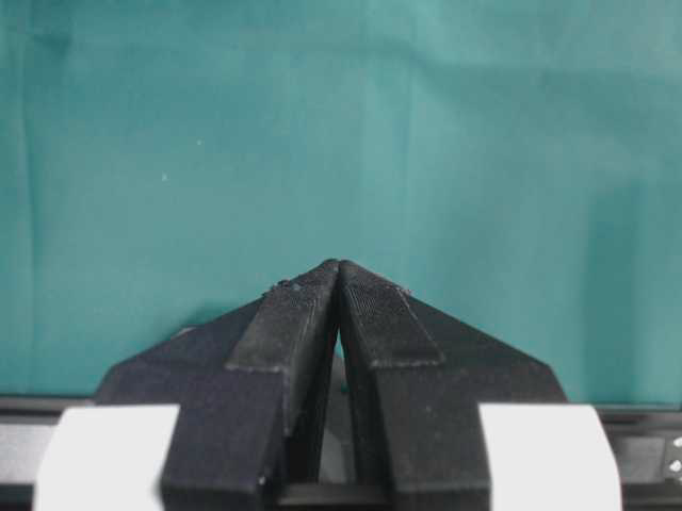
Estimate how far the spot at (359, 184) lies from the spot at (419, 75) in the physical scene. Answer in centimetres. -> 8.2
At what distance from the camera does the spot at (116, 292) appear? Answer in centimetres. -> 45.9
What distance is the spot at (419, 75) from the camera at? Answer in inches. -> 17.7
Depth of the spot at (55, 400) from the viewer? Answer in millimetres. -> 469
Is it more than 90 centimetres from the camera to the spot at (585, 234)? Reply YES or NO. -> NO
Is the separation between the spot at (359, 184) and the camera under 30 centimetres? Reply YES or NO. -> NO
